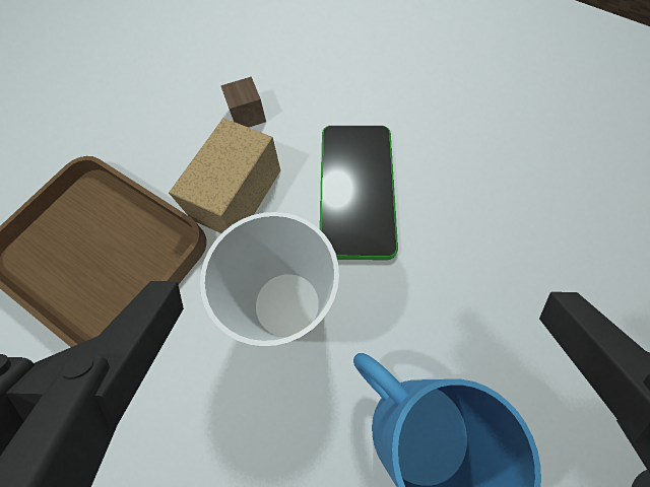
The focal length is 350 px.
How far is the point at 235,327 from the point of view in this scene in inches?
8.75

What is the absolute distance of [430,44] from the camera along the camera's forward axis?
1.388ft

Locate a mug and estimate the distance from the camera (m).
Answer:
[448, 432], 0.265 m

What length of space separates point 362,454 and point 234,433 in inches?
3.94

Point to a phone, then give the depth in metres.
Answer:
[359, 192], 0.339 metres

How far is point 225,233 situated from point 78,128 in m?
0.287

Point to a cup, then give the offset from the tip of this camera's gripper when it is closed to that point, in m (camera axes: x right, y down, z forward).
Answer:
[269,279], offset (-0.059, 0.017, 0.220)

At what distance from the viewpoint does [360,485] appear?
0.257 meters

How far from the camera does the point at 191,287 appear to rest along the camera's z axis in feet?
1.033

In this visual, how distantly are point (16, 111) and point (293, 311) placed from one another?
0.398m

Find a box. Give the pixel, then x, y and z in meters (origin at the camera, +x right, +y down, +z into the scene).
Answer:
(228, 177), at (-0.082, -0.056, 0.294)

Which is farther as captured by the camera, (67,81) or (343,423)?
(67,81)

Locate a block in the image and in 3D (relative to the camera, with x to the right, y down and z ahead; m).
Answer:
[244, 102], at (-0.082, -0.142, 0.351)

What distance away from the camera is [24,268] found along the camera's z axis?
1.055ft

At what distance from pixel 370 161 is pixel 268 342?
0.220 meters

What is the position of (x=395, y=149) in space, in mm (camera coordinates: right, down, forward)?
(75, -99, 367)

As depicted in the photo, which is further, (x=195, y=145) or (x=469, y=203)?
(x=195, y=145)

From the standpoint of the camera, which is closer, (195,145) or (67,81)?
(195,145)

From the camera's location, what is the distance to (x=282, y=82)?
1.327 feet

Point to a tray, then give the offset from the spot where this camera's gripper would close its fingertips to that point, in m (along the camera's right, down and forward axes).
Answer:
(91, 248), offset (-0.230, -0.011, 0.237)

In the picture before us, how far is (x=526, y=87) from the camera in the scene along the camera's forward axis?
395 mm

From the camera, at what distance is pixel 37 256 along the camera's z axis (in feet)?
1.069

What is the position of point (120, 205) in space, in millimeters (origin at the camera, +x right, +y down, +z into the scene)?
(-203, -38, 344)
